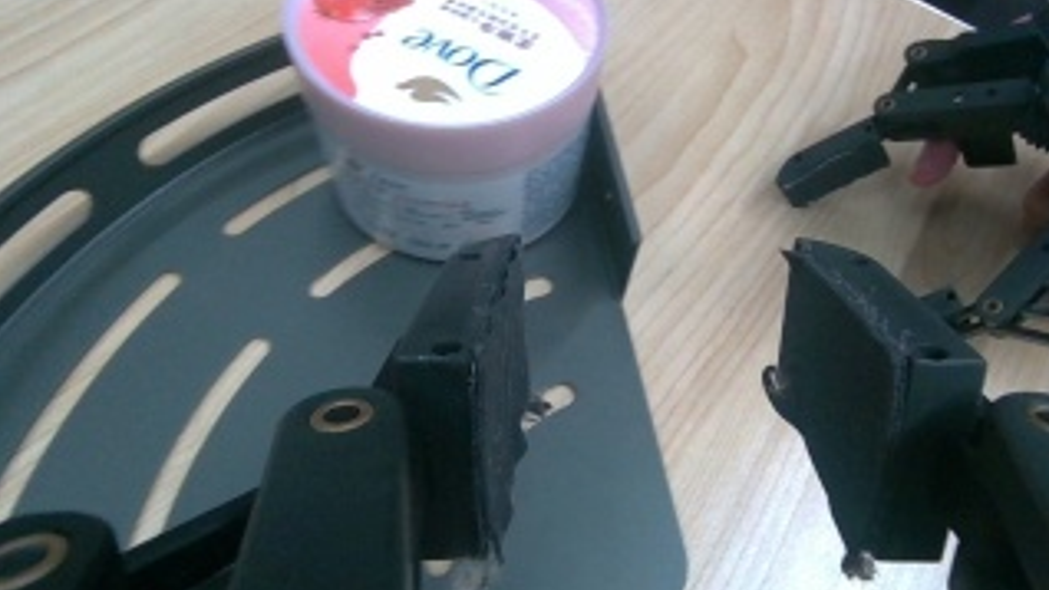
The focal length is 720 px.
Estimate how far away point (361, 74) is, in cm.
19.8
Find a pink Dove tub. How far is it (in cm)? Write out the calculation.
Pixel: (443, 11)
Endpoints: (305, 88), (595, 88)
Apparent span = 595 - 305 = 290 px
True span ≈ 8.2 cm
Distance from the camera = focal length × true span / apparent span = 720 × 8.2 / 290 = 20.4 cm
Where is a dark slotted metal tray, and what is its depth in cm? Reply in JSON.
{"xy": [209, 301], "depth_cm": 23.1}
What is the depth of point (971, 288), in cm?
27.5
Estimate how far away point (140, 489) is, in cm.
20.0
